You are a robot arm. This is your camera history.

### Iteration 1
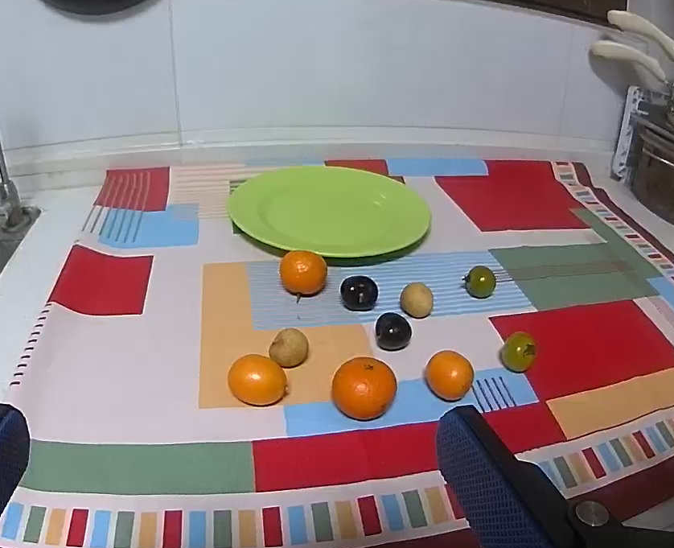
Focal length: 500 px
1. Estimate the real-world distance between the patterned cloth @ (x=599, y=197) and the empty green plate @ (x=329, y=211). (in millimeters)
Estimated: 436 millimetres.
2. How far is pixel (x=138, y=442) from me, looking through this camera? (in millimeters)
272 millimetres.
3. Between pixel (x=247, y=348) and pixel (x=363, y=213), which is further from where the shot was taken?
pixel (x=363, y=213)
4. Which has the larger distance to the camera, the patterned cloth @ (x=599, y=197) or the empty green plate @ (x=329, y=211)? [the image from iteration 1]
The patterned cloth is more distant.

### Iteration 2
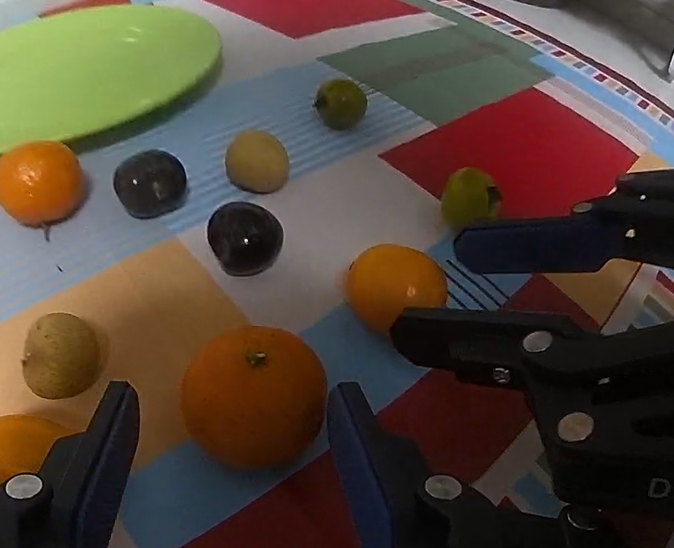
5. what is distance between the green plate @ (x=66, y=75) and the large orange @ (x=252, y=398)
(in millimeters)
Looks like 279 millimetres.
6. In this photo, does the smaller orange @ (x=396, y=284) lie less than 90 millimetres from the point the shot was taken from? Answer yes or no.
no
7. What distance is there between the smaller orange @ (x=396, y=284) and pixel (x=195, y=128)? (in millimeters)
Just about 155 millimetres.

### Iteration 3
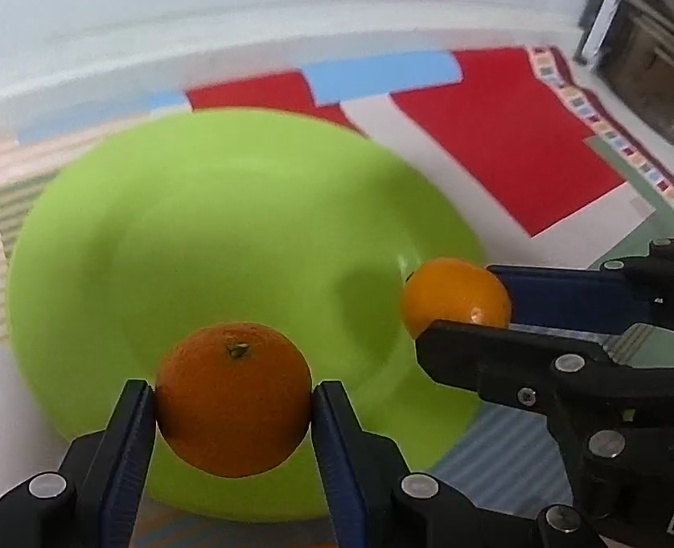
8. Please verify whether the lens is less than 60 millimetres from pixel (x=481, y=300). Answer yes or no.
no
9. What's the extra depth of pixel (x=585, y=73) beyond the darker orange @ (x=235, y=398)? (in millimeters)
Approximately 429 millimetres.
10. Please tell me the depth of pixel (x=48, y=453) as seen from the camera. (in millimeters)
The depth is 152 millimetres.
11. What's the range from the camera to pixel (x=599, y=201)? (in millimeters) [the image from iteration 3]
344 millimetres, roughly.

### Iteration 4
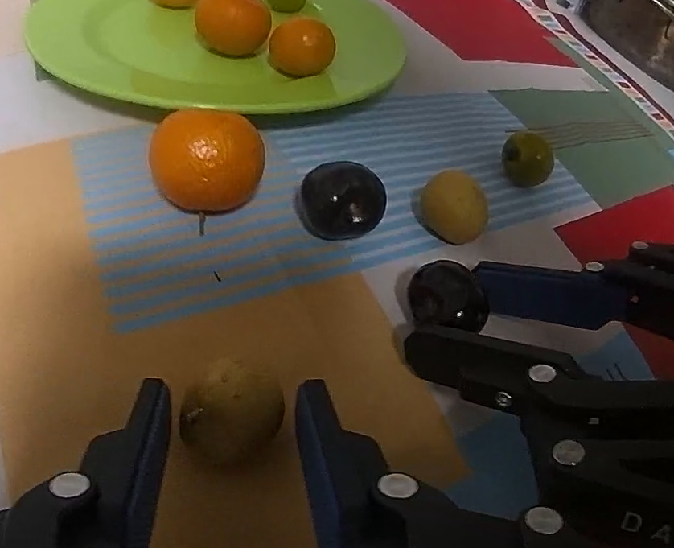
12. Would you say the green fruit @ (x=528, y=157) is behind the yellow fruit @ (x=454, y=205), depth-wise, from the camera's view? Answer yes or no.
yes
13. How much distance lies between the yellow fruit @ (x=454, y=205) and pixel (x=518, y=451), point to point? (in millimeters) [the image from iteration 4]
About 91 millimetres apart.
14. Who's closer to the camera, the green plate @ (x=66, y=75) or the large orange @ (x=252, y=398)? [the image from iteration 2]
The large orange is nearer.
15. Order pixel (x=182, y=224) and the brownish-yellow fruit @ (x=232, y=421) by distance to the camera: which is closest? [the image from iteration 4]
The nearer one is the brownish-yellow fruit @ (x=232, y=421).
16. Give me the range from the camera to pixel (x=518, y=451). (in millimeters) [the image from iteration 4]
I'd estimate 148 millimetres.
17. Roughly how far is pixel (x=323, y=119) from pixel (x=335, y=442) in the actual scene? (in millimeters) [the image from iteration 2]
190 millimetres
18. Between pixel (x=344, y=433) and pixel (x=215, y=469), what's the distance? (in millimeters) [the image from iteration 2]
It's about 52 millimetres.
